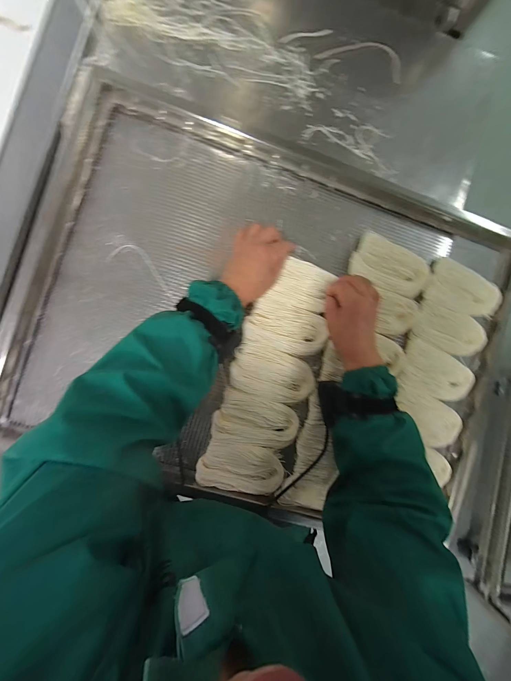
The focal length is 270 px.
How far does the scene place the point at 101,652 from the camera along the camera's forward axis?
0.143 metres

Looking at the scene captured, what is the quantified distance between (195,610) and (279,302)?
373 millimetres

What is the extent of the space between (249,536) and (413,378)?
1.218 ft

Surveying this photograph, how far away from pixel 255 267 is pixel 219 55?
1.311ft

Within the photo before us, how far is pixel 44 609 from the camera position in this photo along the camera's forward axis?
14.0 cm

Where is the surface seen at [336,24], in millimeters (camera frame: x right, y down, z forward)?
(206, -806, 683)

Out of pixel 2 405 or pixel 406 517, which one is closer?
pixel 406 517

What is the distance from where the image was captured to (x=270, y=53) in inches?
18.50

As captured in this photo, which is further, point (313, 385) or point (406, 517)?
point (313, 385)

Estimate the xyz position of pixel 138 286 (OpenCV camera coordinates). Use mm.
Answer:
(-196, -90, 447)

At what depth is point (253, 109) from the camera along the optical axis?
0.467 m

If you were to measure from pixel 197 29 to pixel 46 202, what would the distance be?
0.393 m

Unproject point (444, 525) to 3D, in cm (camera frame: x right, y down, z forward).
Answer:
(22.6, 22.2, 32.0)

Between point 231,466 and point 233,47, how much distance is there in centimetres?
72.1

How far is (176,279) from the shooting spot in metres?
0.453

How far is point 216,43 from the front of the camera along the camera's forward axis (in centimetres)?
46.4

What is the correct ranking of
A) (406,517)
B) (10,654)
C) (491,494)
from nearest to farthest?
(10,654) → (406,517) → (491,494)

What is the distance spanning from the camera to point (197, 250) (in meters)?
0.464

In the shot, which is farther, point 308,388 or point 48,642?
point 308,388

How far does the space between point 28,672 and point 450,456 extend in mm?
603

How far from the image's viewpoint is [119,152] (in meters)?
0.442

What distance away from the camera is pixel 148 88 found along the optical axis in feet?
1.452

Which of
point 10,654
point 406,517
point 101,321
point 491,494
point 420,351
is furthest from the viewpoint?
point 491,494
